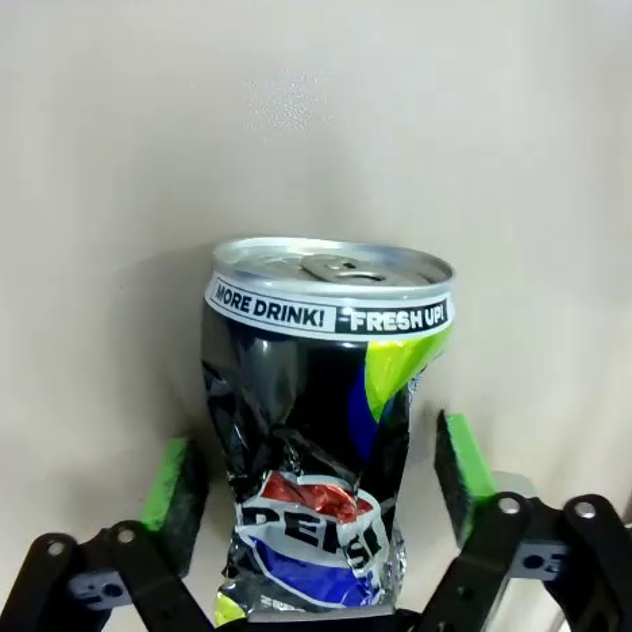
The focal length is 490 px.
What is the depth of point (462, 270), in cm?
14.1
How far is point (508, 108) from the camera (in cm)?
12.7
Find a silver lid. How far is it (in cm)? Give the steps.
Pixel: (340, 261)
Edges: (214, 258), (450, 279)
Span in the image = √((450 − 214)² + (279 − 258)²) = 237 px
Actual span ≈ 5.3 cm
Depth = focal length × actual span ÷ span in the image = 490 × 5.3 ÷ 237 = 11.0 cm
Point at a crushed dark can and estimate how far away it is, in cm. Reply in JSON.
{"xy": [323, 331], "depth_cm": 9.3}
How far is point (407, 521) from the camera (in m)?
0.171
